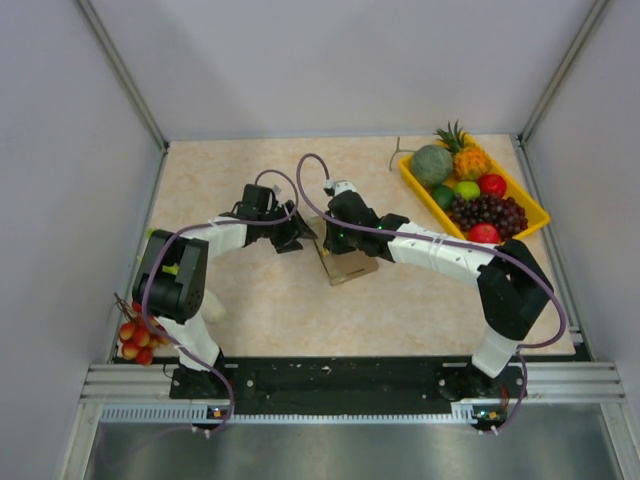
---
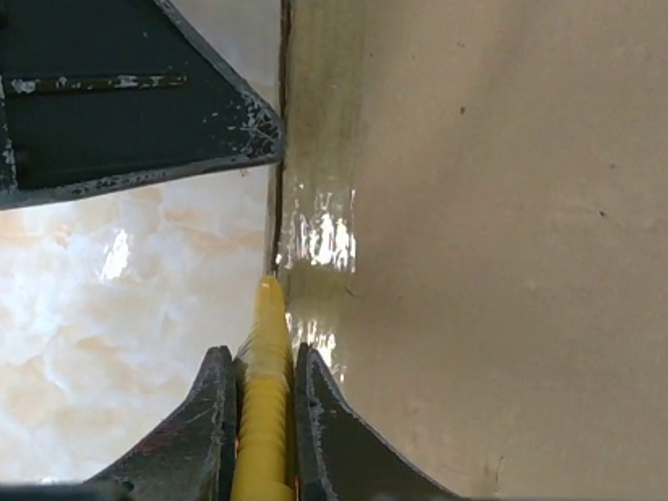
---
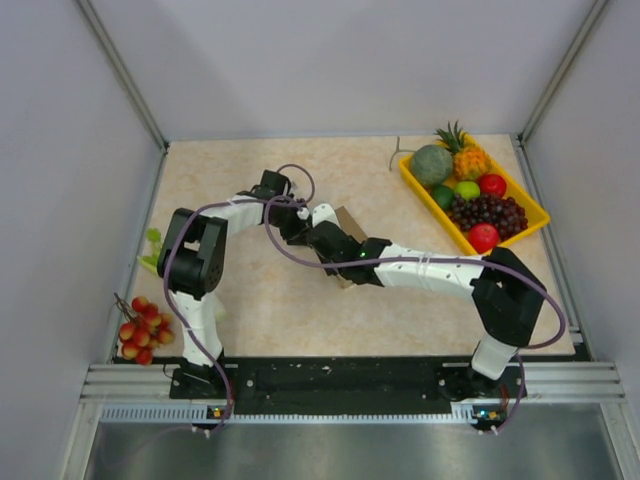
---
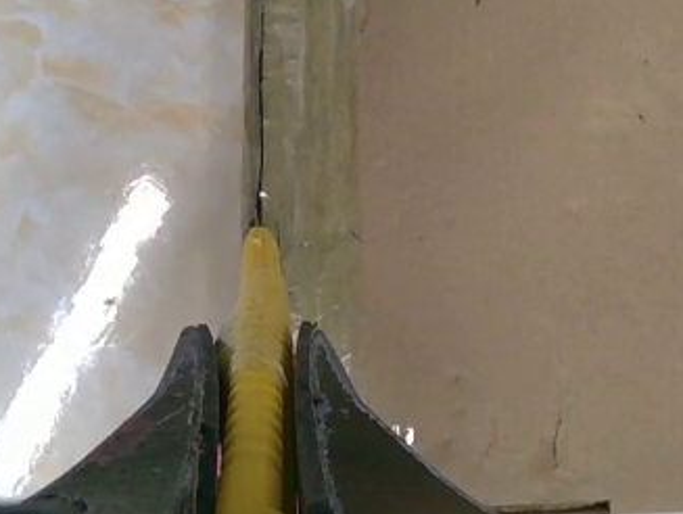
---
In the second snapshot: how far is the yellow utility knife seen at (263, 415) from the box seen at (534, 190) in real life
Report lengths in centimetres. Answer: about 12.2 centimetres
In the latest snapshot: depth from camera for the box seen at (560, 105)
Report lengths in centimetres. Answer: about 21.1 centimetres
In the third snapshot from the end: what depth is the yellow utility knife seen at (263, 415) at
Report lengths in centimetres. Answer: about 11.0 centimetres
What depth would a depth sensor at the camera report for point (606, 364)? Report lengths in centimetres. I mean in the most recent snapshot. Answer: about 21.9 centimetres
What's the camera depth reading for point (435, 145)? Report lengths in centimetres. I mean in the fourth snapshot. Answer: about 20.6 centimetres
